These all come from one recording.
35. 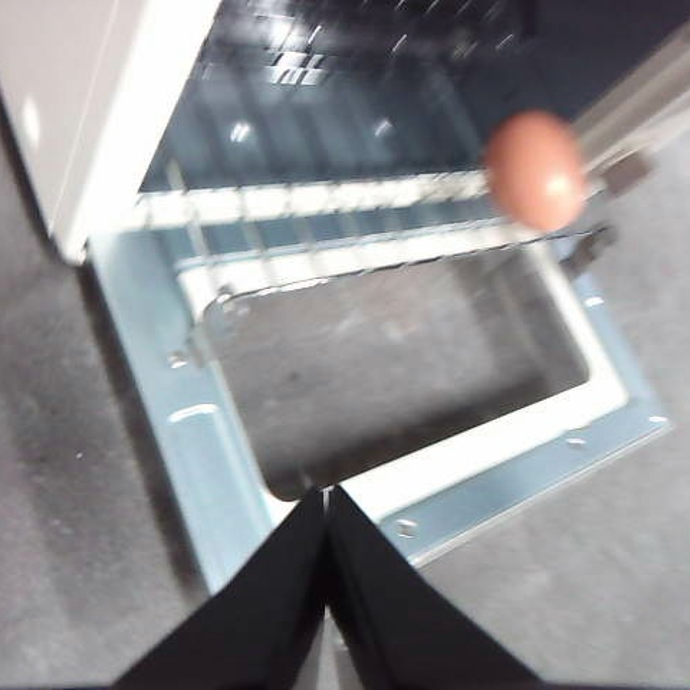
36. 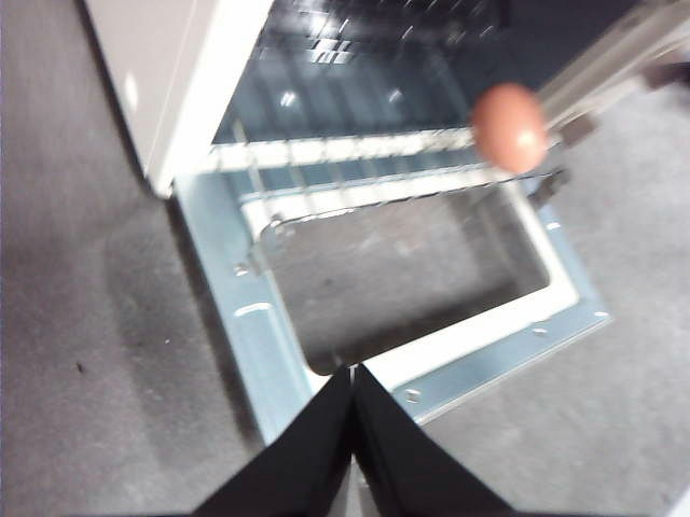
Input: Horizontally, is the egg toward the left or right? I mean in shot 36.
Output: right
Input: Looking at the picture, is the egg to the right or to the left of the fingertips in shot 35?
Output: right
